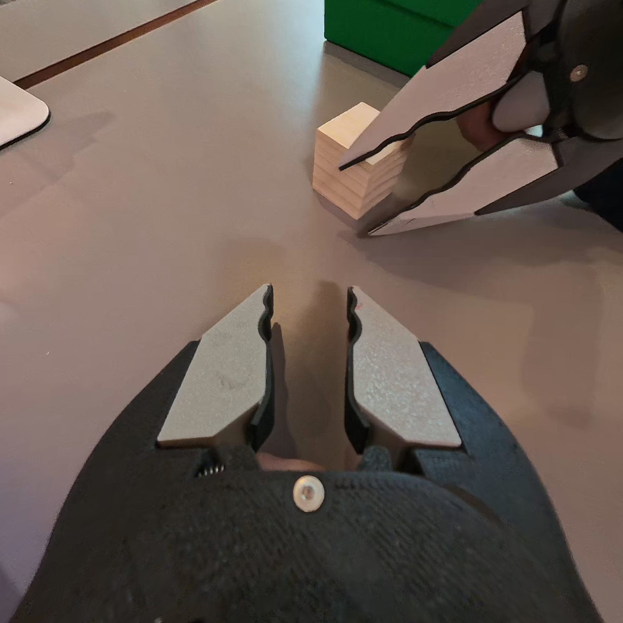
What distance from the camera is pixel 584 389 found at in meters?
0.17

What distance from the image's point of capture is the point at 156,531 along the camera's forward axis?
1.76 inches

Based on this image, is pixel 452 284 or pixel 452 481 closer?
pixel 452 481

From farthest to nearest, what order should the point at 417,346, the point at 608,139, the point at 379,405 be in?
the point at 608,139, the point at 417,346, the point at 379,405

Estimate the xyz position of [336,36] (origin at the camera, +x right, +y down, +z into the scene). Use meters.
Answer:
(0.031, -0.344, 0.326)

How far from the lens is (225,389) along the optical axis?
0.07m

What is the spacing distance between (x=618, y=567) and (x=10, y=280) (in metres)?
0.39

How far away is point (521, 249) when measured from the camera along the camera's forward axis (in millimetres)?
213

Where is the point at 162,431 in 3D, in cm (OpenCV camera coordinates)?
(-3.7, 2.9, 6.4)

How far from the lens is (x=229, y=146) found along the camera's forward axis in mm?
243

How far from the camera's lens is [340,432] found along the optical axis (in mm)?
149

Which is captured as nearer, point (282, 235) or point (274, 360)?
point (274, 360)

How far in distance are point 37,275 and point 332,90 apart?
1.074 ft

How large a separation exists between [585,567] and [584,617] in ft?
0.50

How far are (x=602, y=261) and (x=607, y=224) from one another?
49 mm

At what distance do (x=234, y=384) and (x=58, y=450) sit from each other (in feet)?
0.44

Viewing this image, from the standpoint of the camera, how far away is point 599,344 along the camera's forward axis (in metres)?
0.18

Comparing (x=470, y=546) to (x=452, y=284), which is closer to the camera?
(x=470, y=546)

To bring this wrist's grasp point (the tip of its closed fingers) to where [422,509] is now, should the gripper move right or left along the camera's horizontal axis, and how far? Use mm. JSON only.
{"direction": "right", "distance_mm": 21}

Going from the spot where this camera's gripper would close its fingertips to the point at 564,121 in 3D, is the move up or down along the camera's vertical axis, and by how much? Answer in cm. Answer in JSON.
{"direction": "up", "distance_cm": 7.9}

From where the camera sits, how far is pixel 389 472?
56 mm

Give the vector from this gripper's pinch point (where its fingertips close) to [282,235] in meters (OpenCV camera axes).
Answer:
(-0.022, -0.045, 0.052)

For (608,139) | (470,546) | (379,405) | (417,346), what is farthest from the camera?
(608,139)

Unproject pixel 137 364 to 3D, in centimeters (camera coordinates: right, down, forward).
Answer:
(-10.5, 3.2, 15.7)

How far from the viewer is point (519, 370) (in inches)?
6.70

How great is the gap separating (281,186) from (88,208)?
0.15 metres

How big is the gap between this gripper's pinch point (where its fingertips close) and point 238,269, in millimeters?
66
